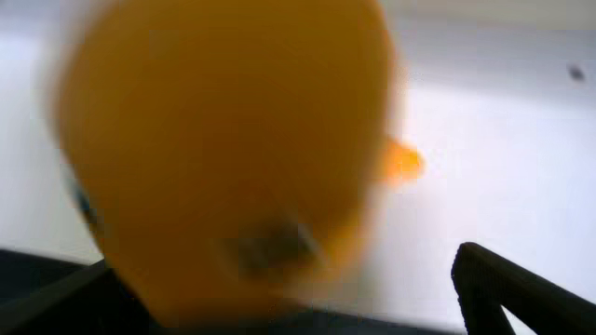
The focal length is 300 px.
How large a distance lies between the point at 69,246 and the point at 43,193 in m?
0.037

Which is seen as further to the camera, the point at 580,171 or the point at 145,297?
the point at 580,171

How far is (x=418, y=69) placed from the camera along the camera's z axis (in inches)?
7.57

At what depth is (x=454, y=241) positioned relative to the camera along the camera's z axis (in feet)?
0.507

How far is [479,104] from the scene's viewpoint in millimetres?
182

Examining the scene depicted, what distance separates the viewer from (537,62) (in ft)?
0.628

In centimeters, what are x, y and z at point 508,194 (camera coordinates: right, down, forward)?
(11.8, 1.4, 16.2)

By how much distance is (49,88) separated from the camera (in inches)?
7.68

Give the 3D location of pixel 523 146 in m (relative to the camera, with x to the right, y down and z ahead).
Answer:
(0.134, -0.013, 0.172)

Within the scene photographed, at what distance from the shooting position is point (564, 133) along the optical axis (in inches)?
6.86

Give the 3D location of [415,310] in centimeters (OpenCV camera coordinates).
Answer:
(6.0, 6.8, 14.4)

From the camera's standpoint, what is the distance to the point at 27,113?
0.621 ft

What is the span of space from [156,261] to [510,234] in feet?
0.549

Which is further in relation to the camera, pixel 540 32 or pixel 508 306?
pixel 540 32

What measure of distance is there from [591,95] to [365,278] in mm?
181

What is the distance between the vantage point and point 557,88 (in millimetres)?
185

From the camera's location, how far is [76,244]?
159 millimetres

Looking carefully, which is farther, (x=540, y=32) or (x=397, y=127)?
(x=540, y=32)

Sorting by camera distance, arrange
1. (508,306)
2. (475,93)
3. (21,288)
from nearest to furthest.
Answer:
(508,306), (21,288), (475,93)

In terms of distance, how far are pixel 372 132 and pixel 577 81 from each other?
13.6 cm

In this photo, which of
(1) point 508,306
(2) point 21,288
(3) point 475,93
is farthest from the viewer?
(3) point 475,93

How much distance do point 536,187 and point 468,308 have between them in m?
0.114

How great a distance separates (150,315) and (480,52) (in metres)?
0.231
